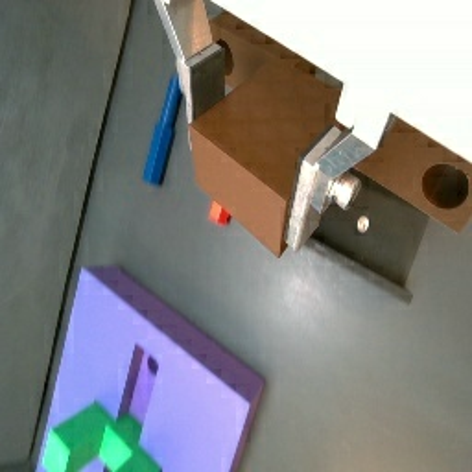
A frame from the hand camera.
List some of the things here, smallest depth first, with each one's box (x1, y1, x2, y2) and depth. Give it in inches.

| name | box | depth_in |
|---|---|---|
| purple block | [44, 267, 264, 472] | 11.0 |
| green block | [42, 404, 112, 472] | 11.0 |
| green block | [100, 426, 133, 472] | 12.2 |
| red block | [208, 201, 230, 225] | 12.3 |
| green block | [116, 415, 142, 448] | 12.7 |

